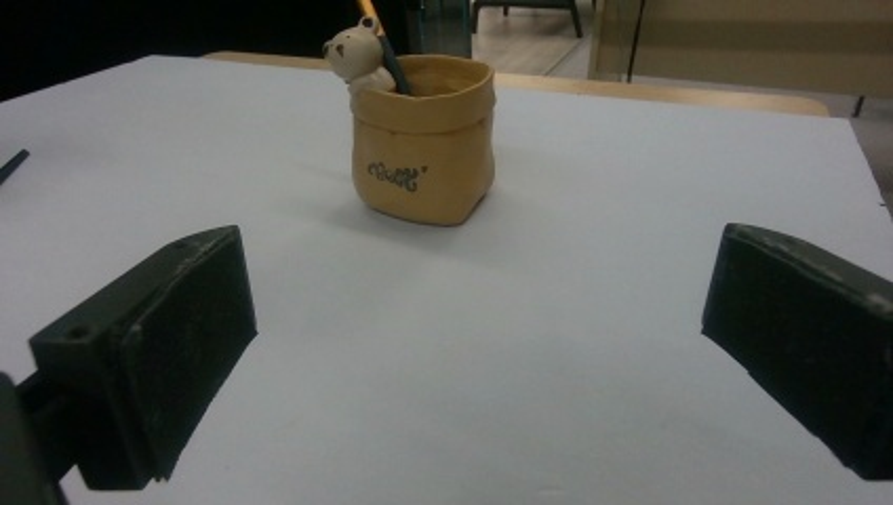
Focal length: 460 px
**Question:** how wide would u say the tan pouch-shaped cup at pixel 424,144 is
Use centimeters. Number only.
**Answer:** 7.6

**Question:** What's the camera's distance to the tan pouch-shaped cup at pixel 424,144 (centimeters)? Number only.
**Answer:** 23.3

